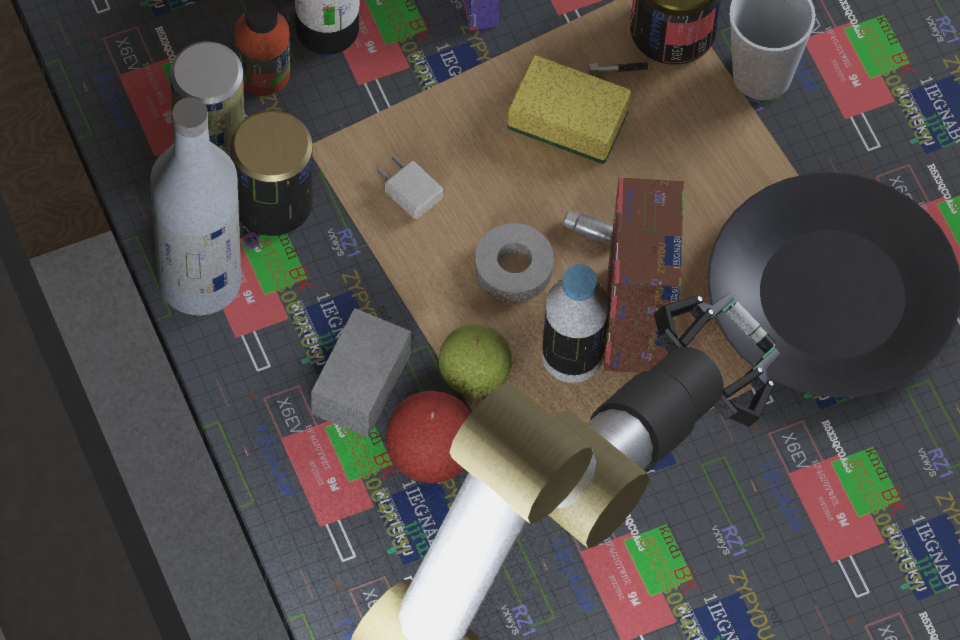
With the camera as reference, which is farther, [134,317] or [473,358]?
[134,317]

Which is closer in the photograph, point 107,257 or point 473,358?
point 473,358

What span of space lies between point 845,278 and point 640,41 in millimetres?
303

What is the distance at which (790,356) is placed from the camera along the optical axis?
158.94 inches

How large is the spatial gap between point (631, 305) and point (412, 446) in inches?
9.02

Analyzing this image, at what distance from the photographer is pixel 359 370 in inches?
156.50

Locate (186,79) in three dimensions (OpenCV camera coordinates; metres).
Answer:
(-0.265, -0.217, 4.021)

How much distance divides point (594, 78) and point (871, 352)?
0.365 m

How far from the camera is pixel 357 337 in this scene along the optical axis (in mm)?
3990

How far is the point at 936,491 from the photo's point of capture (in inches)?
157.02

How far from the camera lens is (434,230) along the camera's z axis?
4.096 metres

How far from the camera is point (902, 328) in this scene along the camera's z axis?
4.056 meters

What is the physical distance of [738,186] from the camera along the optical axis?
412.7 centimetres

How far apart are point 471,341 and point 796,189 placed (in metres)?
0.354

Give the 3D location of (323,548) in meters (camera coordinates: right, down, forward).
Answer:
(-0.139, 0.202, 3.945)

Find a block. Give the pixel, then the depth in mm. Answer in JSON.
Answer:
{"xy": [361, 372], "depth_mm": 3974}

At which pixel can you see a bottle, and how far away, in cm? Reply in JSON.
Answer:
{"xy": [263, 48], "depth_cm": 408.8}

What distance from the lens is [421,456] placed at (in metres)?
3.920
